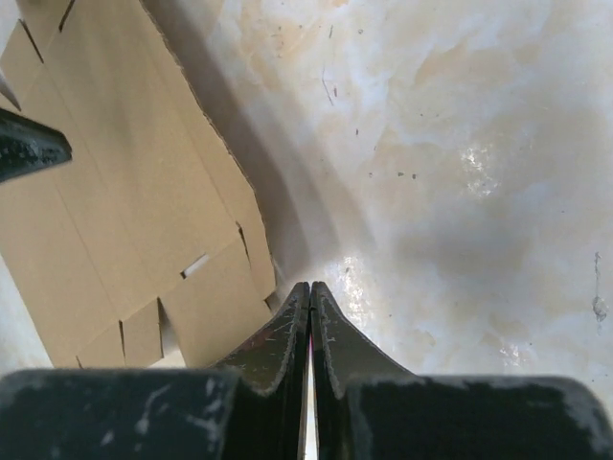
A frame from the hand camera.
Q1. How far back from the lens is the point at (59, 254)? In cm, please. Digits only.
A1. 32.7

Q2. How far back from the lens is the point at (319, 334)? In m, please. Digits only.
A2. 0.096

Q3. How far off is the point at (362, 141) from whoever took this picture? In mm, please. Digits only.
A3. 166

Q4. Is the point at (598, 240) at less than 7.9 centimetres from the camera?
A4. no

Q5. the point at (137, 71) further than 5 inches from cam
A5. yes

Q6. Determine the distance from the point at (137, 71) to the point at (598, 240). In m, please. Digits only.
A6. 0.234

